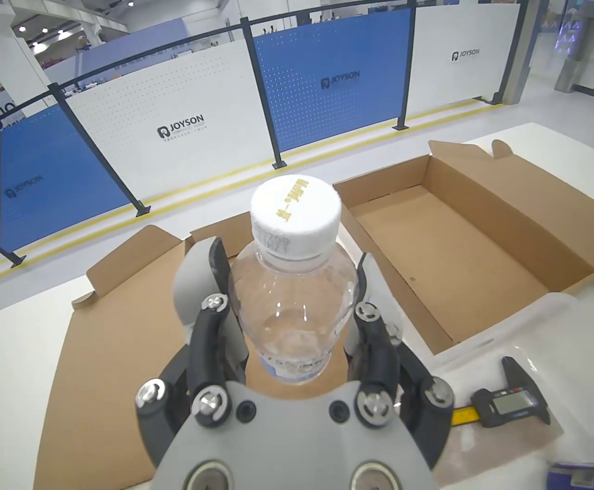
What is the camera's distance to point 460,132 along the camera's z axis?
220.0 cm

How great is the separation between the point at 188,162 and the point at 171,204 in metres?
0.443

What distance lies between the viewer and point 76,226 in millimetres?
2168

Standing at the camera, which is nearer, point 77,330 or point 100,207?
point 77,330

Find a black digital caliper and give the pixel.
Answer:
(507, 403)

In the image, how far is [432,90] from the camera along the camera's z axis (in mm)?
2343

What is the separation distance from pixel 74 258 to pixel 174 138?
1.398m

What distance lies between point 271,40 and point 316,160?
1.034 metres

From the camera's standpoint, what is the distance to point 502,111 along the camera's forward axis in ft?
7.928

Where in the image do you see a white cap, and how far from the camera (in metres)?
[296, 213], 0.079 metres

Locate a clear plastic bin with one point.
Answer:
[557,325]

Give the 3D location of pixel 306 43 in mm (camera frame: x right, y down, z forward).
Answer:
(120, -1749, 1751)

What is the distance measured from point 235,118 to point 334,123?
1.024 m

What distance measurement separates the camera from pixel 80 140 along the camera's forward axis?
1.703 meters

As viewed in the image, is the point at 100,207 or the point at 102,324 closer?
the point at 102,324

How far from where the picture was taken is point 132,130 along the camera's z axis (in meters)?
1.791

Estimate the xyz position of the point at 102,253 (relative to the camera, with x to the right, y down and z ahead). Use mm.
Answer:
(-1651, -10, 1859)

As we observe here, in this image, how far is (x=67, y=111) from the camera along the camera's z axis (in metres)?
1.548

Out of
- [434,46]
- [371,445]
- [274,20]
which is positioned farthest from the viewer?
[434,46]

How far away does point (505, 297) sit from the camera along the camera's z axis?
11.34 inches

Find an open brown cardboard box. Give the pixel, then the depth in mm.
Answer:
[106, 335], 325 mm
